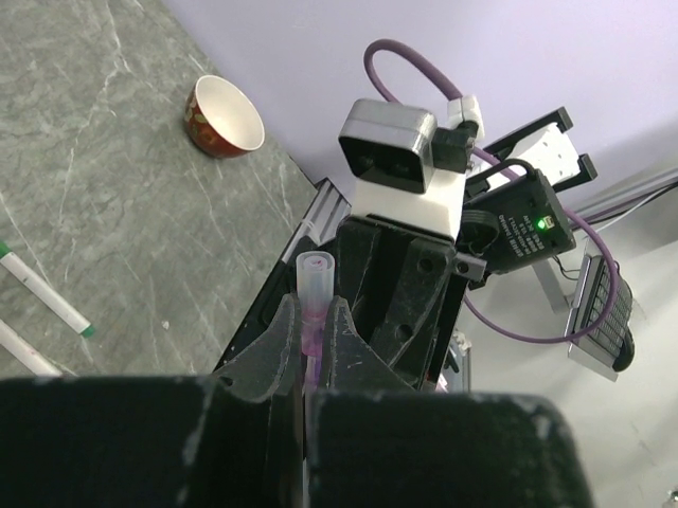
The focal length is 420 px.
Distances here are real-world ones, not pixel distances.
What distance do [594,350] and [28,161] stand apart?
32.85 inches

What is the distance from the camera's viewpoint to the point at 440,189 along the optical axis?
207 mm

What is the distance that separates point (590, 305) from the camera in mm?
619

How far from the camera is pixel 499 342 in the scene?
108.0cm

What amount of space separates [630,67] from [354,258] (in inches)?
25.90

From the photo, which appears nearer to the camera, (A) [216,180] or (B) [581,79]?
(A) [216,180]

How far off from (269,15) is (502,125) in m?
0.429

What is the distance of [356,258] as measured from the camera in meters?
0.206

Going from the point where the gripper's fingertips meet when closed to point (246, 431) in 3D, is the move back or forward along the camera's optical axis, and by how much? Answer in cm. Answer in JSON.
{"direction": "back", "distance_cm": 10.3}

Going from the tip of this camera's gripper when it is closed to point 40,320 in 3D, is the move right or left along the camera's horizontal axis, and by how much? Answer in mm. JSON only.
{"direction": "left", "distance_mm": 243}

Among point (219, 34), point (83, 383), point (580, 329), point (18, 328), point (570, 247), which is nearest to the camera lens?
point (83, 383)

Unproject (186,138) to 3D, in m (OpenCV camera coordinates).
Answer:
(-0.208, -0.164, 0.570)

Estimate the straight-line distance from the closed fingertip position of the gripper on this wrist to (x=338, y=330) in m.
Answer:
0.042

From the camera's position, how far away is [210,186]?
0.569 meters

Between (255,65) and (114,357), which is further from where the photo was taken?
(255,65)

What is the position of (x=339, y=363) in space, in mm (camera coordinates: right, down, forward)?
(0, 23, 88)

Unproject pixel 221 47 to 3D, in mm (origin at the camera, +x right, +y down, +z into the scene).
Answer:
(-203, -368, 722)

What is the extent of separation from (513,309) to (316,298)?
3.239ft

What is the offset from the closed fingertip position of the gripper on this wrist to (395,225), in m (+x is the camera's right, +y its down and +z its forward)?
(0.037, -0.034, 0.071)

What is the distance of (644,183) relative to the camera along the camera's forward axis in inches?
26.76

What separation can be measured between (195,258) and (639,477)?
4.852 ft

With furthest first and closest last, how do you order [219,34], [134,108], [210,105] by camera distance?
[219,34]
[210,105]
[134,108]

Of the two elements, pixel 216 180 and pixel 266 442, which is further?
pixel 216 180

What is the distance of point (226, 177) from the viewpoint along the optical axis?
602 millimetres

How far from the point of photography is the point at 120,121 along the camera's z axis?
493 mm

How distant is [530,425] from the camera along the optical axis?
33mm

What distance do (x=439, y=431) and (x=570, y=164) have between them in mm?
508
